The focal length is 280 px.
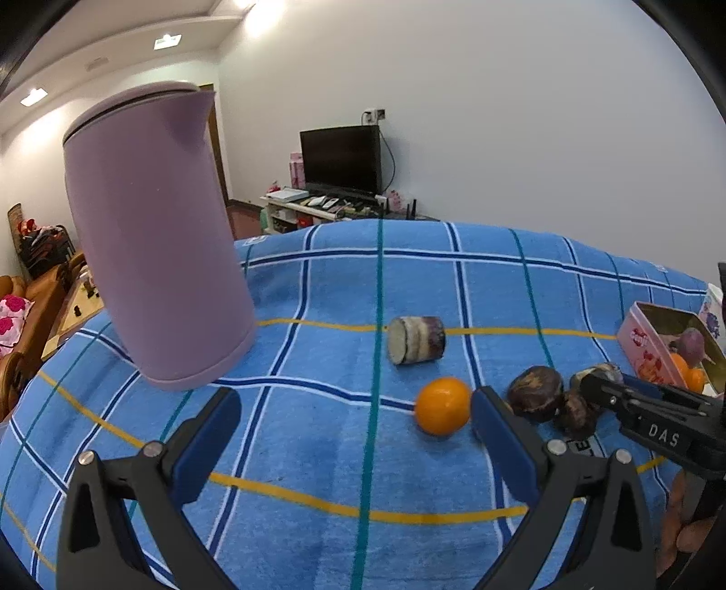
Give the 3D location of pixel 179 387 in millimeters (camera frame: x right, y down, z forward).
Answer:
(-148, 65, 193)

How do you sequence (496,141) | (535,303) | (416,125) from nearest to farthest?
1. (535,303)
2. (496,141)
3. (416,125)

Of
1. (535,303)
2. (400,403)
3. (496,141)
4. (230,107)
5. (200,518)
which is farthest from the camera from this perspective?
(230,107)

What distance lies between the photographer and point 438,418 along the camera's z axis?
0.492 ft

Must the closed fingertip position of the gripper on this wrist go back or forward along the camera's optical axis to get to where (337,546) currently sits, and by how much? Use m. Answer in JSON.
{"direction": "back", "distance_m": 0.026}

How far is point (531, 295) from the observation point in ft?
0.800

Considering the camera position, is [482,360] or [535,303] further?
[535,303]

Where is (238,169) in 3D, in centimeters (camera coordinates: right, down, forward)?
(-161.6, -196.2, 325.9)

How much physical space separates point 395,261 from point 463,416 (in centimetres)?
16.6

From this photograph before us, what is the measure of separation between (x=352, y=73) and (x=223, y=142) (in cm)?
291.9

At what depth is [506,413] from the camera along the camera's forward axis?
8.3cm

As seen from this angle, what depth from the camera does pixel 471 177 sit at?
48.63 inches

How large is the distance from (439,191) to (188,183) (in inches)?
60.08

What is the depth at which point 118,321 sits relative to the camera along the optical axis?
0.522 feet

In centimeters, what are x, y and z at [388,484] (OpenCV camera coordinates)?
(1.9, 9.9, 13.6)

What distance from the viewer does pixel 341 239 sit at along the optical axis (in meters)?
0.289

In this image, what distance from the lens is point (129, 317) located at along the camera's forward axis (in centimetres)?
15.6

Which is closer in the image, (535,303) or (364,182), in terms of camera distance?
(535,303)

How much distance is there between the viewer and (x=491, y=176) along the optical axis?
45.41 inches

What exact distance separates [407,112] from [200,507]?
1.775 metres

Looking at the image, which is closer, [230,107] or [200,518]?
[200,518]

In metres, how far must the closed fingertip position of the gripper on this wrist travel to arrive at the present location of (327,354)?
0.094

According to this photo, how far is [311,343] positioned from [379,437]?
0.102m

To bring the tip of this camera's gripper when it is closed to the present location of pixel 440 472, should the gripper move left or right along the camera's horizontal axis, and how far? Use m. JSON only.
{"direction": "right", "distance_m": 0.051}

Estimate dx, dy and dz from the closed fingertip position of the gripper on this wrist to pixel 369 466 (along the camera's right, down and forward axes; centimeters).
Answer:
(0.9, 5.7, 1.4)

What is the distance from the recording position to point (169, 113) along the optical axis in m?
0.107

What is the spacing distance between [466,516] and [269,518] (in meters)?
0.108
